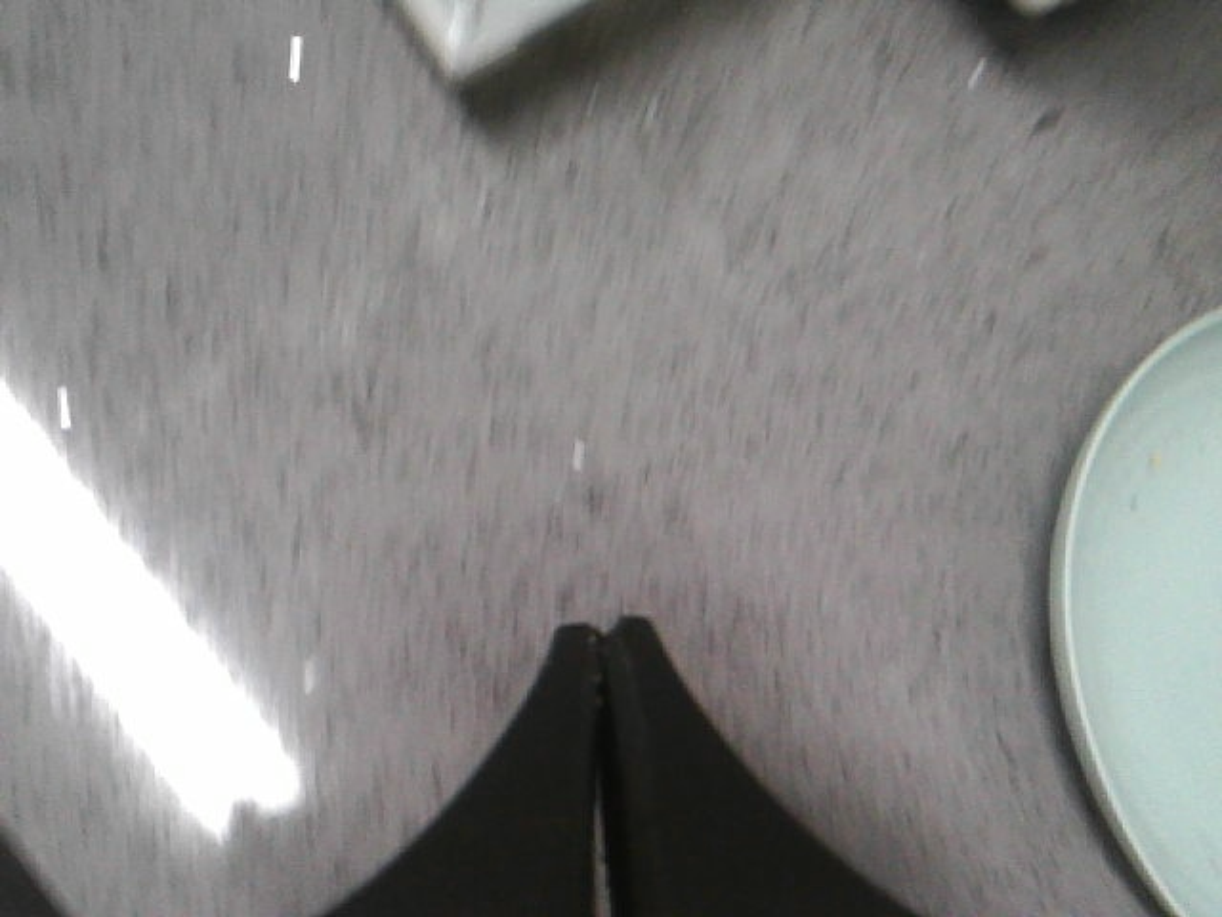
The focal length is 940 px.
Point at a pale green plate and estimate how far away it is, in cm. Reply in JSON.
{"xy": [1138, 530], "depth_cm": 28.0}
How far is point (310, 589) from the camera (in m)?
0.226
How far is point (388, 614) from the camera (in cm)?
22.9
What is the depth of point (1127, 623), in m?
0.272
